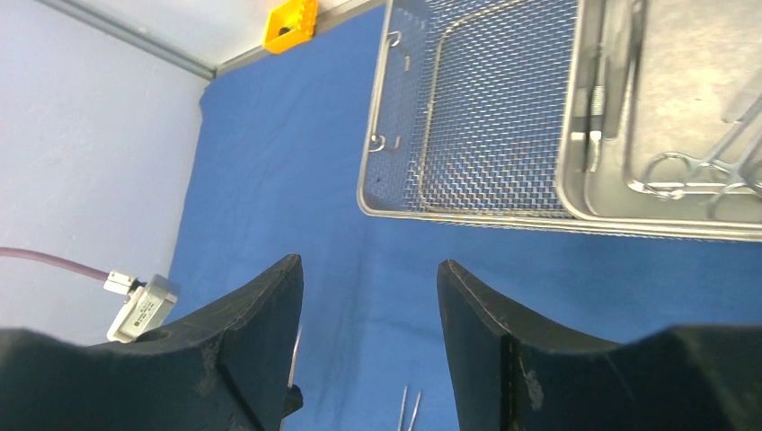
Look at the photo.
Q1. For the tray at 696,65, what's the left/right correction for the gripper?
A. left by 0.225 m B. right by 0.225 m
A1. B

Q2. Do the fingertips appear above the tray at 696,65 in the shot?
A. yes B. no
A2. B

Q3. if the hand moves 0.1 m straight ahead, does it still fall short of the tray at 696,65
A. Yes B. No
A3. A

